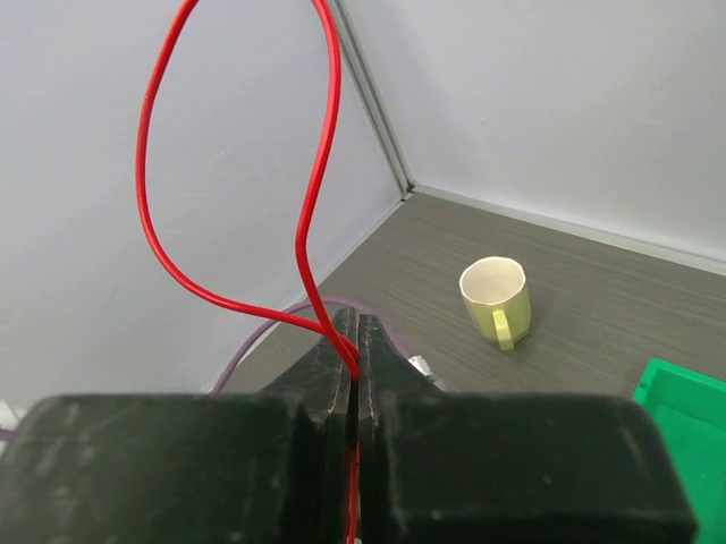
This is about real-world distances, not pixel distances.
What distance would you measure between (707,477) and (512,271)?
286 mm

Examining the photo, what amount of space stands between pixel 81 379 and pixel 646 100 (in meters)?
0.895

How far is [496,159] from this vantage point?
77.0cm

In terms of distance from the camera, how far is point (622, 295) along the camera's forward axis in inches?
23.89

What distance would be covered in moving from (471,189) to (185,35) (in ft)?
1.828

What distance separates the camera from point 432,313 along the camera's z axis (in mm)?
714

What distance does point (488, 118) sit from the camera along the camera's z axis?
71.9cm

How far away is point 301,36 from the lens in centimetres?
75.0

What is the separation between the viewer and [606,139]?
59.7 centimetres

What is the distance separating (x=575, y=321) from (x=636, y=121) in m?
0.267

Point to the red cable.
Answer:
[302, 232]

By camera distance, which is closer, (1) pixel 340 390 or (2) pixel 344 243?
(1) pixel 340 390

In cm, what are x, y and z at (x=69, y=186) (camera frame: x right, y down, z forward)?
(-40.9, -11.8, 60.9)

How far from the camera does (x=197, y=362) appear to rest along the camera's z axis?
830 millimetres

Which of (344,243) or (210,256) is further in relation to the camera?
(344,243)

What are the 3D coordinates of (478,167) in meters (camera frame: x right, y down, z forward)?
(0.209, -0.192, 0.817)

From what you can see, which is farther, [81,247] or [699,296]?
[81,247]

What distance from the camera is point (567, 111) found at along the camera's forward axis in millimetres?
608
